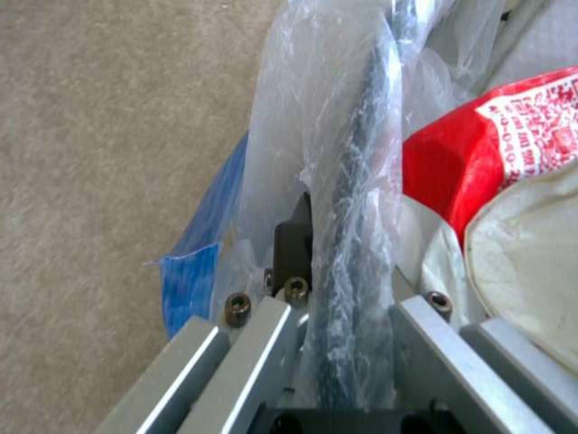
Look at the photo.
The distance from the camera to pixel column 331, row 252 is 9.6 cm.
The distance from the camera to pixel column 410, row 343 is 8.3 cm.
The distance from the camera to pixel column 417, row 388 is 8.2 cm.
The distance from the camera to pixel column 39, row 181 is 36.1 cm.
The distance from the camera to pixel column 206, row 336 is 8.2 cm.
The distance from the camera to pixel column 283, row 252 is 11.4 cm.
